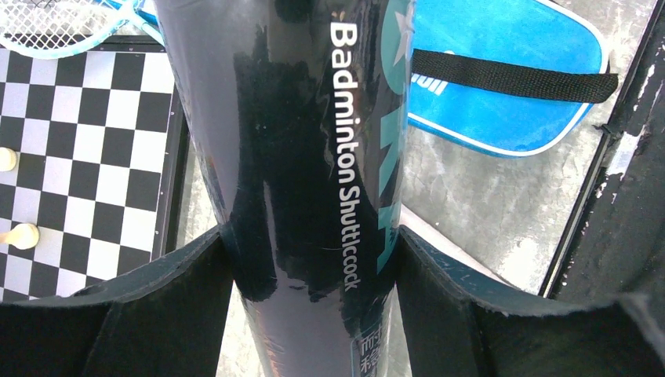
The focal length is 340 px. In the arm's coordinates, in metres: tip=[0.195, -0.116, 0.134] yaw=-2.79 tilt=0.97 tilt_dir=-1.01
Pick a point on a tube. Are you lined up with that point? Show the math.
Tube: at (292, 67)
Where the gripper would land if it went straight down: (317, 230)
Offset right in the picture ≈ 0.020 m (measured in the arm's xy plane; from this camera angle, the point appears left of the landing spot)
Offset up in the picture ≈ 0.040 m
Picture right, in the arm's axes = (cos(yaw), sin(yaw)) = (cos(-2.79), sin(-2.79)) = (-0.939, -0.344)
Picture up, in the arm's axes = (-sin(yaw), cos(yaw)) = (0.344, -0.939)
Move = offset right · picture right + offset up · picture up = 0.020 · (-0.939, -0.344) + 0.040 · (0.344, -0.939) = (-0.005, -0.044) m
Target = tip + move = (0.195, -0.116) + (-0.005, -0.044) = (0.190, -0.160) m
Length of the move = √((-0.005)² + (-0.044)²) = 0.044 m
Lined up (within 0.02 m)? 0.044 ≥ 0.02, so no
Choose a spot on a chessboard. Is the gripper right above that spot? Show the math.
Chessboard: at (93, 129)
Where the gripper would land if it went straight down: (317, 230)
Offset right in the picture ≈ -0.262 m
Offset up in the picture ≈ 0.081 m
Picture right, in the arm's axes = (cos(yaw), sin(yaw)) = (cos(-2.79), sin(-2.79)) = (-0.939, -0.344)
Picture up, in the arm's axes = (-sin(yaw), cos(yaw)) = (0.344, -0.939)
Move = offset right · picture right + offset up · picture up = -0.262 · (-0.939, -0.344) + 0.081 · (0.344, -0.939) = (0.274, 0.014) m
Target = tip + move = (0.195, -0.116) + (0.274, 0.014) = (0.469, -0.102) m
Length of the move = √(0.274² + 0.014²) = 0.274 m
Lined up (within 0.02 m)? 0.274 ≥ 0.02, so no
